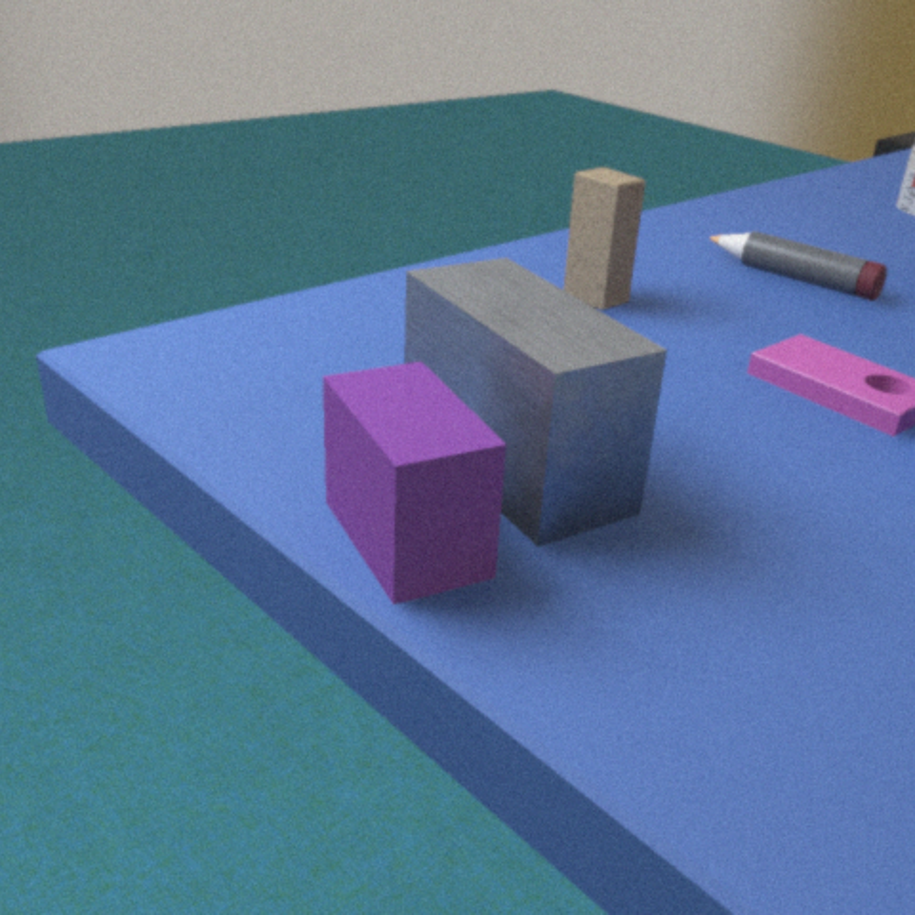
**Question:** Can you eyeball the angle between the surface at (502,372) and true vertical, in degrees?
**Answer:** 0°

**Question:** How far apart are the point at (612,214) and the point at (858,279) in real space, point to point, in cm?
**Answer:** 12.7 cm

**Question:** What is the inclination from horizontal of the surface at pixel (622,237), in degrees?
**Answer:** 90°

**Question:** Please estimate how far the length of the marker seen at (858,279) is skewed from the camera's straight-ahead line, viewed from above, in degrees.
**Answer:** 52°

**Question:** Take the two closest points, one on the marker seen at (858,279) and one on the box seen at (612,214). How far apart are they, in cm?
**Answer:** 8.2 cm

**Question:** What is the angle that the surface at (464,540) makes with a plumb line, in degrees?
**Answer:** 0°

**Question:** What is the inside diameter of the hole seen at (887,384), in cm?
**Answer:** 1.6 cm

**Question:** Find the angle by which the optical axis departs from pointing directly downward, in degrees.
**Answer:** 60°

